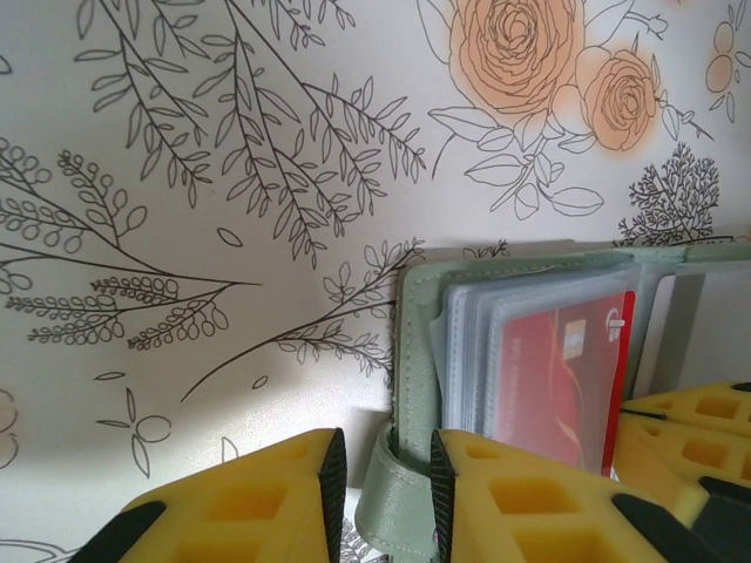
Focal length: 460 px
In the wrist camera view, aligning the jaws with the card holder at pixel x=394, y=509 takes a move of 0 cm to the right and 3 cm down.
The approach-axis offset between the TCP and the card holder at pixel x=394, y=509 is 1 cm.
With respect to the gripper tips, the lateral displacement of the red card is 5 cm to the right.
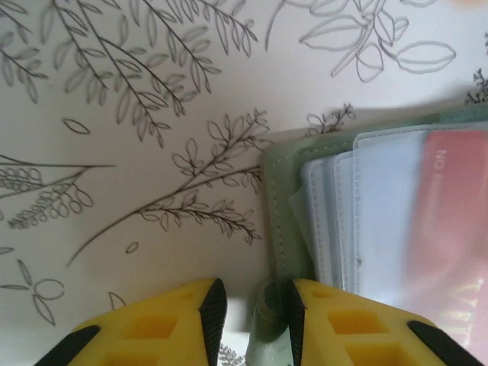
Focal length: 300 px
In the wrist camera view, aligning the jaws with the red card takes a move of 7 cm to the right and 0 cm up.
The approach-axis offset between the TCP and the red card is 1 cm.
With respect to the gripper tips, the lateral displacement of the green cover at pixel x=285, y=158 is 1 cm to the right.
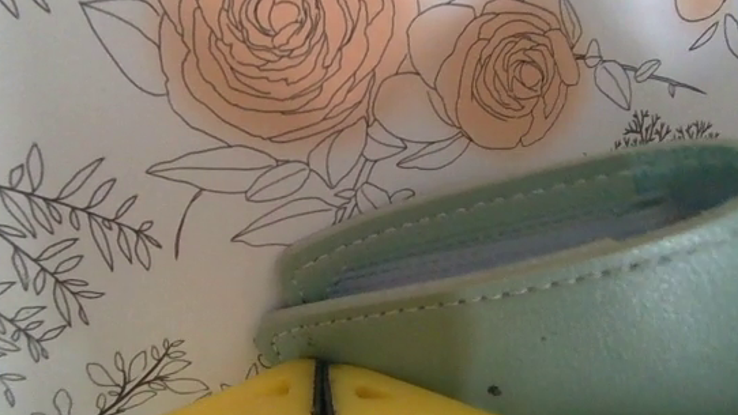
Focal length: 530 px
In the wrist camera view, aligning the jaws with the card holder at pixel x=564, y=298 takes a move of 3 cm to the right and 3 cm up.
